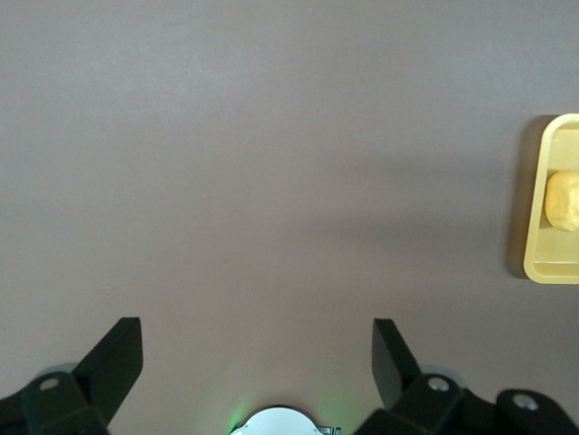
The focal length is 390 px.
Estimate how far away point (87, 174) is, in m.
0.641
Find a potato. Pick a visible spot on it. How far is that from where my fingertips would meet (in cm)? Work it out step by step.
Where the fingertips would meet: pixel (257, 344), depth ≈ 16.4 cm
Potato: pixel (571, 199), depth ≈ 57.1 cm
Ahead = object depth − fingertip depth = 57.1 − 16.4 = 40.7 cm
Right of the fingertips ≈ 43.5 cm
Down from the fingertips ≈ -5.7 cm
Straight-line distance = √(ahead² + right² + down²) = √(40.7² + 43.5² + (-5.7)²) = 59.8 cm
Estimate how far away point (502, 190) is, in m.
0.610
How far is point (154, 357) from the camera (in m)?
0.710
